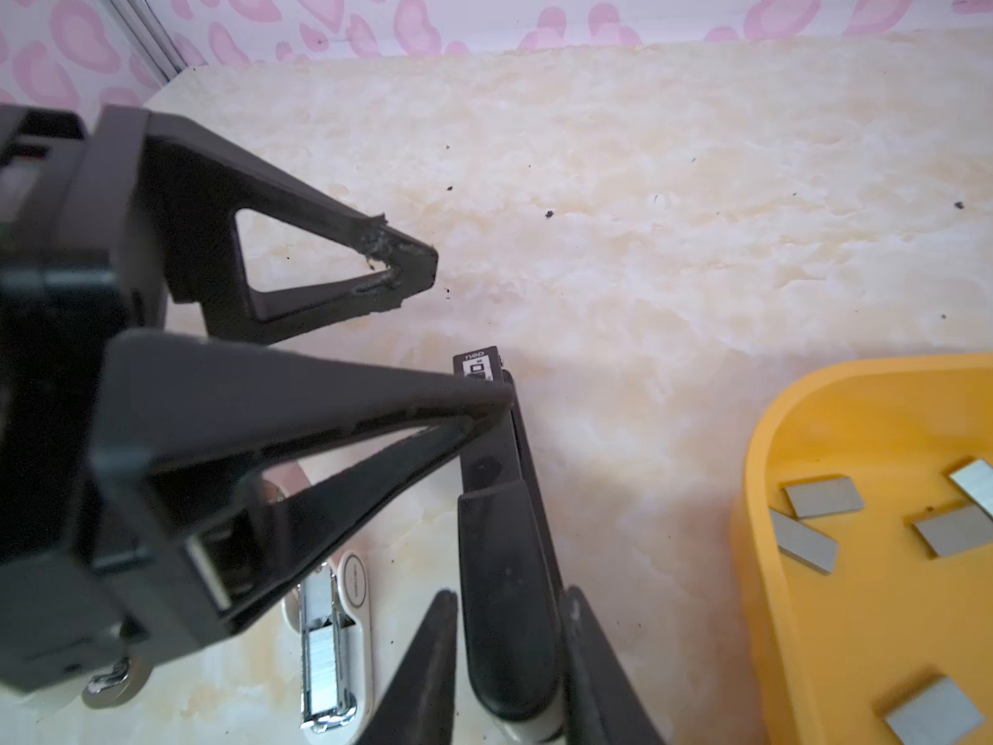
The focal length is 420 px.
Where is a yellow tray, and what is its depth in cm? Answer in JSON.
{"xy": [990, 616], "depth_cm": 15.1}
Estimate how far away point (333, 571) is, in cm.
17.5
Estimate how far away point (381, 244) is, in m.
0.133
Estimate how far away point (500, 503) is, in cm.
14.7
